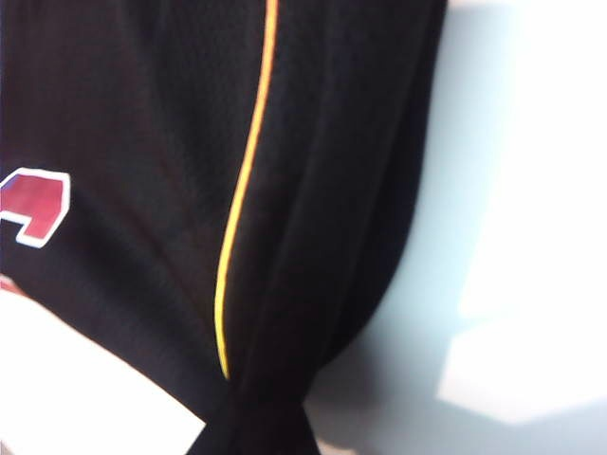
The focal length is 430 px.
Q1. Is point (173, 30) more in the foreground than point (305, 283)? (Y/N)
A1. N

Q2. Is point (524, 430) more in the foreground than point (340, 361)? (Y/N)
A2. Y

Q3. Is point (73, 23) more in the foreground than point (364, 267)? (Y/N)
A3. N

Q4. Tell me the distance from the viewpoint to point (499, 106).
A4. 8.4 cm

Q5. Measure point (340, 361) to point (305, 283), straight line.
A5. 2.3 cm

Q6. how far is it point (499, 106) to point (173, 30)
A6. 10.8 cm

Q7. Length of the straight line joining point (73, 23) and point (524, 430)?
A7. 21.1 cm

